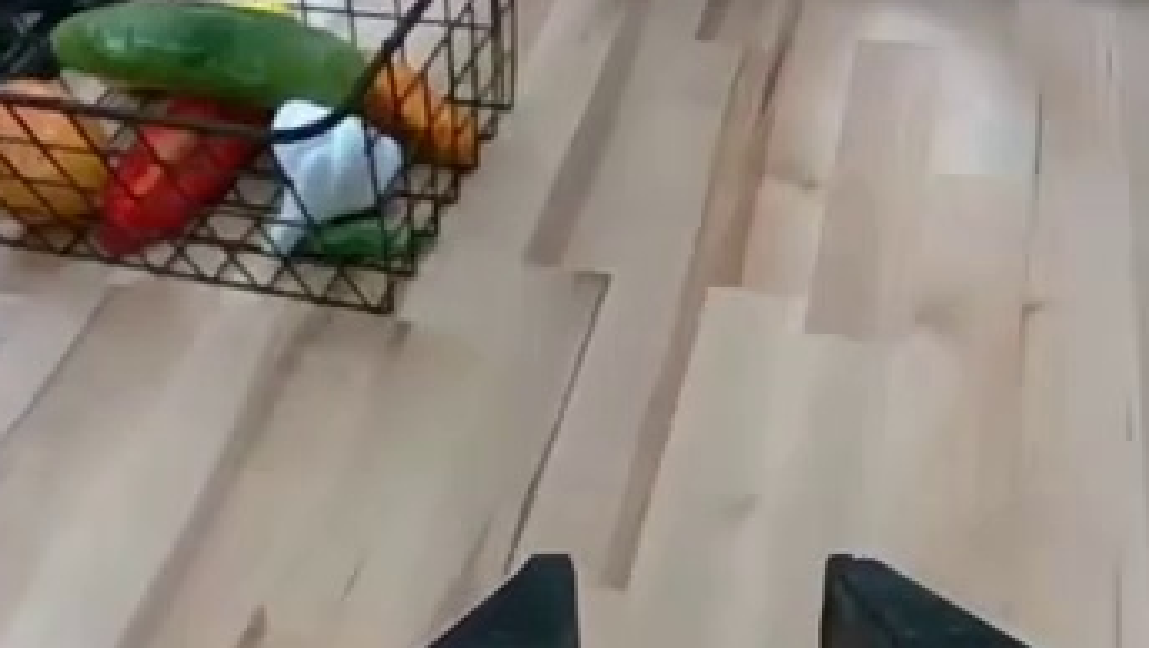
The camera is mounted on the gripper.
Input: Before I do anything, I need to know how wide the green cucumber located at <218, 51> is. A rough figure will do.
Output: Approximately 4 cm.
